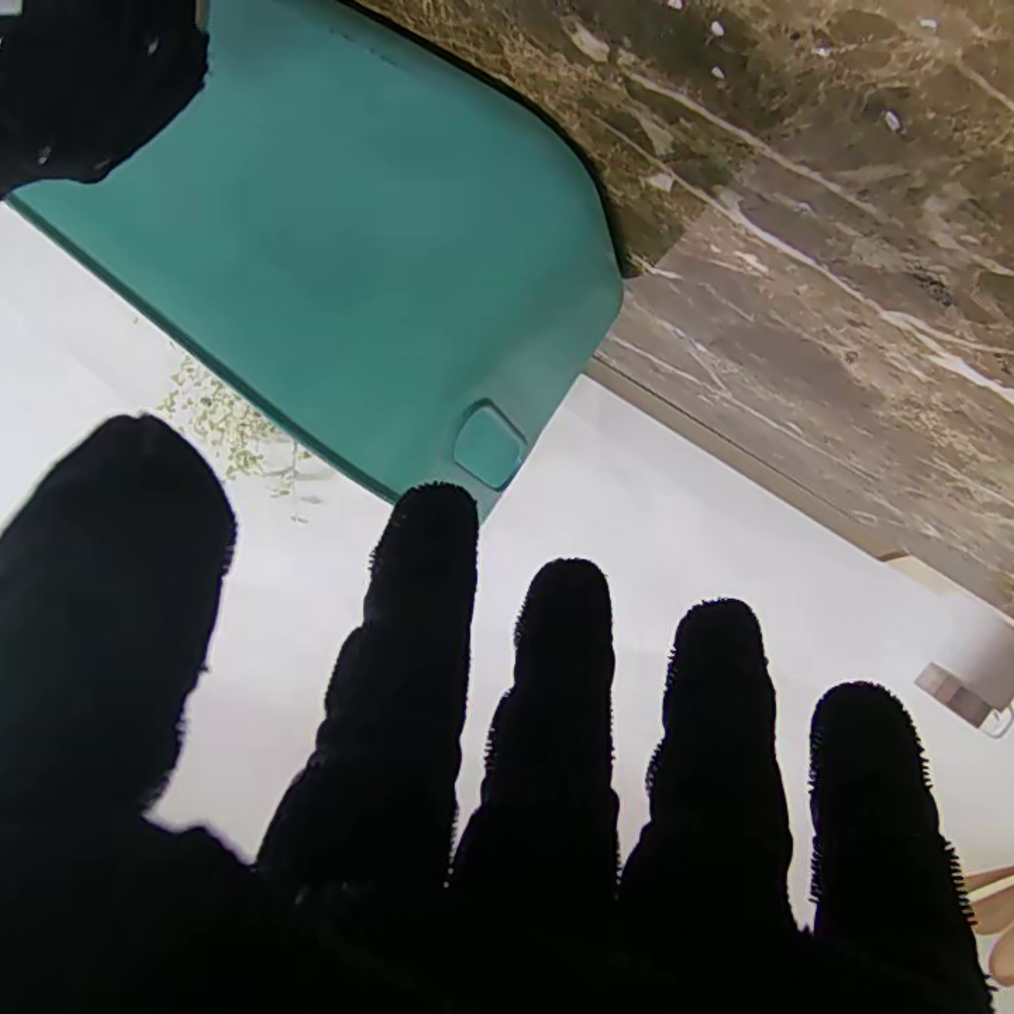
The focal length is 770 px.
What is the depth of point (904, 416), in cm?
30.8
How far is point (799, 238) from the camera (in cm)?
24.8
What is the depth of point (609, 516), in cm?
62.5
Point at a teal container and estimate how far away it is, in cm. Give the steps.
Pixel: (345, 230)
Endpoints: (227, 382), (474, 78)
Size in the image = sqrt((474 - 227)^2 + (382 - 78)^2) = 392 px
Physical size ≈ 14.2 cm
Depth = focal length * physical size / size in the image = 770 * 14.2 / 392 = 27.9 cm
